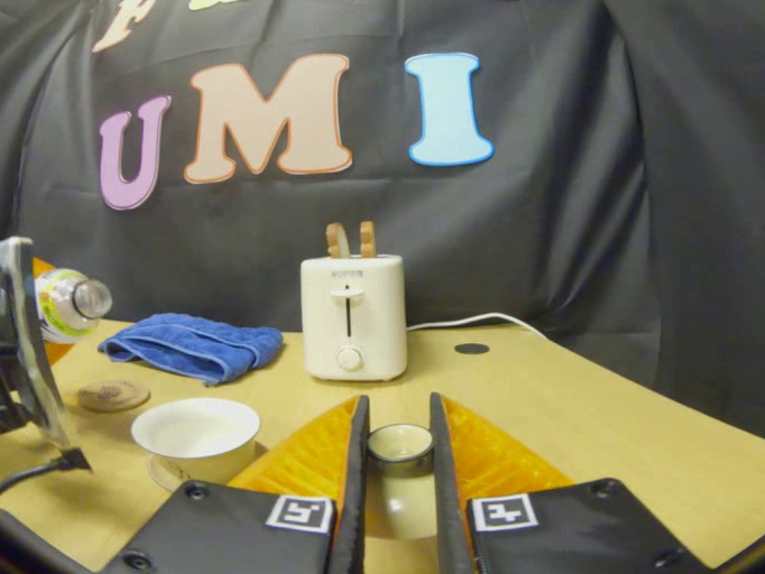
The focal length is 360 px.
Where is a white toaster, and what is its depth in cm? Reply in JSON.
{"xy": [353, 316], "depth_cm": 43.4}
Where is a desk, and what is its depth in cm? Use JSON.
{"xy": [582, 414], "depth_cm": 29.8}
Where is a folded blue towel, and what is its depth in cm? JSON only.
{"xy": [190, 346], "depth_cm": 43.0}
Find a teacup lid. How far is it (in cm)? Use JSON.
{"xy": [399, 447], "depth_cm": 11.5}
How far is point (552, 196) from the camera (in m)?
0.693
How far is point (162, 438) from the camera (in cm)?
16.5
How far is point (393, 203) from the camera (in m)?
0.758
